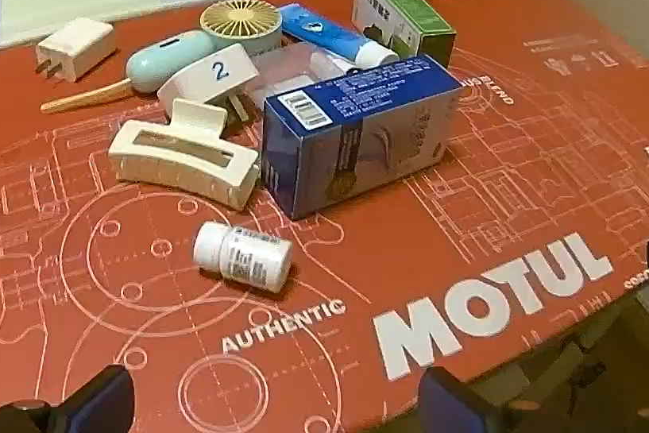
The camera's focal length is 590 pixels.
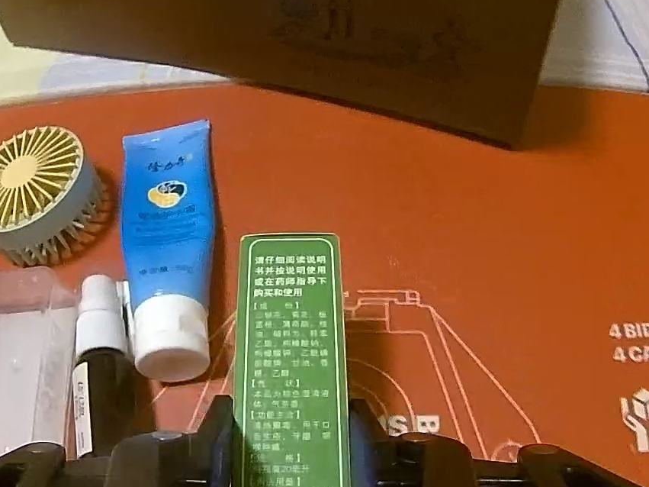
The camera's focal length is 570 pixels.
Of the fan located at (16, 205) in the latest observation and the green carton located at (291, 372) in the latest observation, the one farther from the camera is the fan.
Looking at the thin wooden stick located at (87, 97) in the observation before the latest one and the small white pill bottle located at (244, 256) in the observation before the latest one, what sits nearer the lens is the small white pill bottle.
